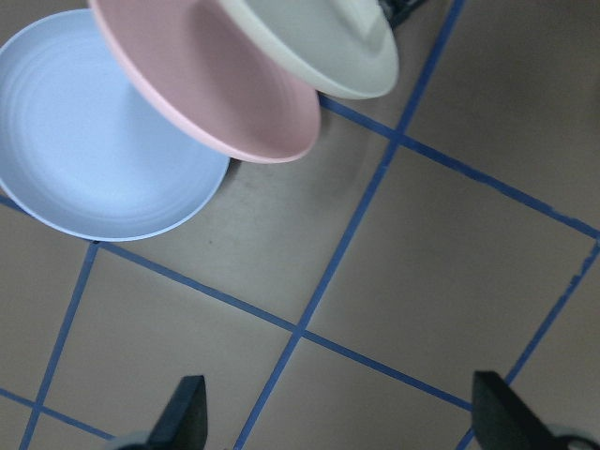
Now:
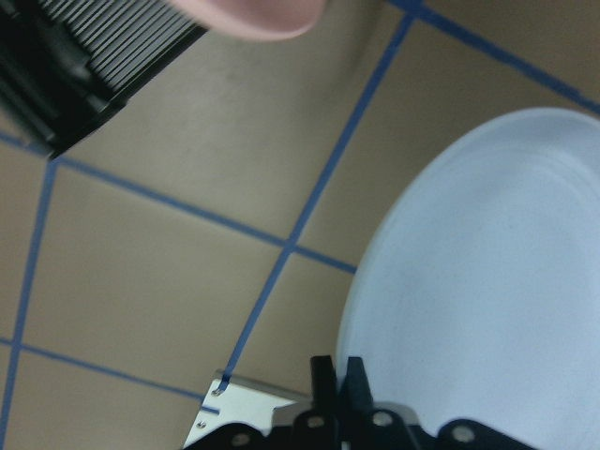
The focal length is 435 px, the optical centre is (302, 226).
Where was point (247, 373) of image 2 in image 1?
out of view
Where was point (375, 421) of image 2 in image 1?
on the gripper
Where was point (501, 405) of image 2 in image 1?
out of view
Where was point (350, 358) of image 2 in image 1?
on the gripper
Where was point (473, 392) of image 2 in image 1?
out of view
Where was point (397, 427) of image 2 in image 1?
on the gripper
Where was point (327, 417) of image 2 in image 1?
on the gripper
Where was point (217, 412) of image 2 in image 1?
out of view
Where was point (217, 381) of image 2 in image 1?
out of view
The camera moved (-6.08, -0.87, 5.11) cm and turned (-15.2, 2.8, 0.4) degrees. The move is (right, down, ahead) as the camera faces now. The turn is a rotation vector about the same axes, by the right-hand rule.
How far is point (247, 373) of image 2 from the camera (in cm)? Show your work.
Match in image 1: out of view, so can't triangulate
Depth ≈ 56.3 cm
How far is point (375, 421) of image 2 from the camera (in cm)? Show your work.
Match in image 1: it moves with the camera, so can't triangulate
Depth ≈ 11.1 cm
